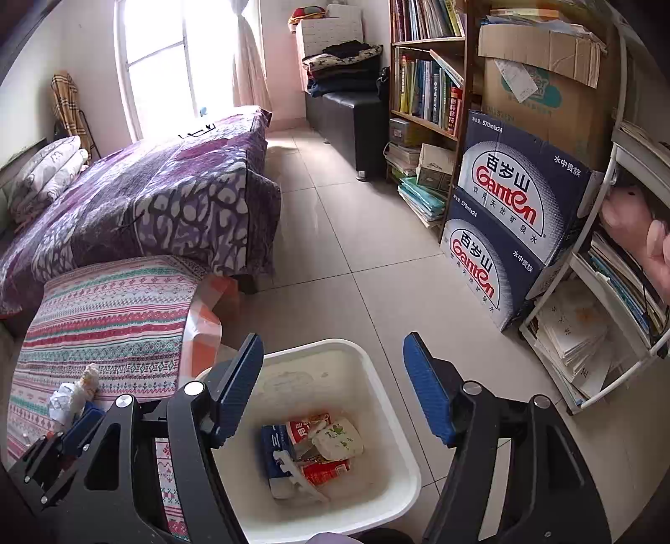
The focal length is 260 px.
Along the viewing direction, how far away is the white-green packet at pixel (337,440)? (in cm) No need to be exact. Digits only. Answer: 39
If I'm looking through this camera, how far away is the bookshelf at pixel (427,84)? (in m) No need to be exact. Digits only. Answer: 0.69
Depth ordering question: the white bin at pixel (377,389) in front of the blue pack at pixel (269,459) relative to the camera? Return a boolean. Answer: True
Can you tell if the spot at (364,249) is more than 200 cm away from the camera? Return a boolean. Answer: False
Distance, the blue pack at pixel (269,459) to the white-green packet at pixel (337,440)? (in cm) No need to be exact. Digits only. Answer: 13
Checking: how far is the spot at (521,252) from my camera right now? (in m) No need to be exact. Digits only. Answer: 0.47
